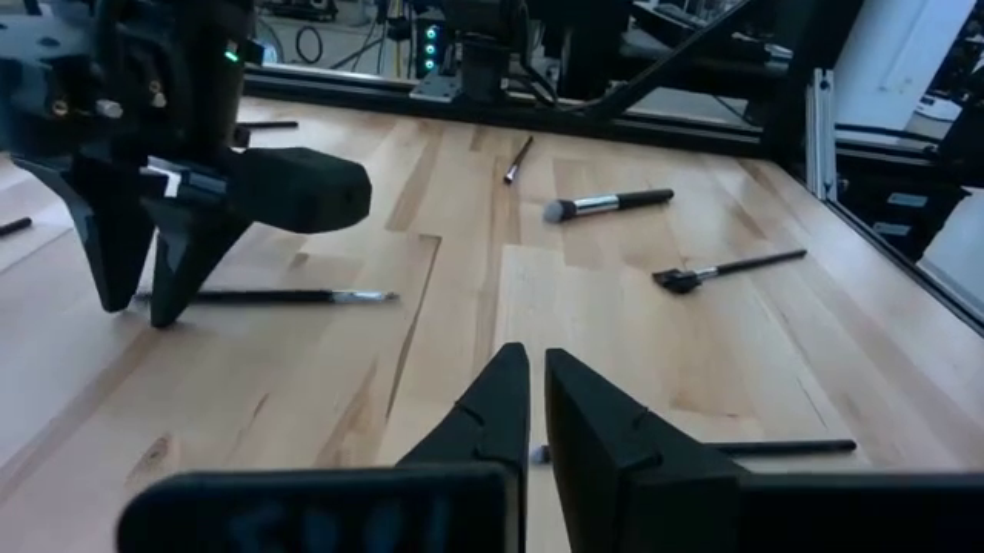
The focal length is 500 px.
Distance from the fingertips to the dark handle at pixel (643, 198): thirty-six centimetres.
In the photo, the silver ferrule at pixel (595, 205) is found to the right of the gripper.
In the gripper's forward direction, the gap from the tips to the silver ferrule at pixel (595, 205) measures thirty-one centimetres.
